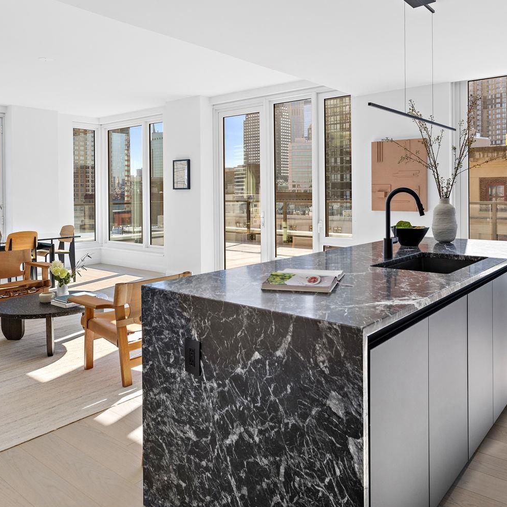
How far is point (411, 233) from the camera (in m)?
3.26
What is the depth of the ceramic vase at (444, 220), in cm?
348.8
